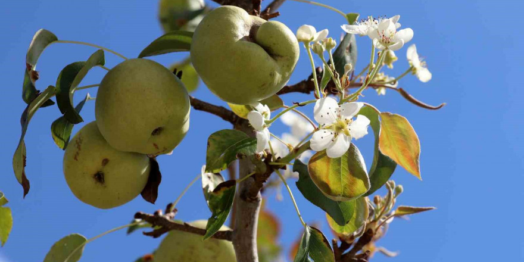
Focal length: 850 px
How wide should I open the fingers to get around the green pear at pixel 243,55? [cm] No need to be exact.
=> approx. 6 cm
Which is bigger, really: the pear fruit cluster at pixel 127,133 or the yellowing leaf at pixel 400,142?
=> the pear fruit cluster
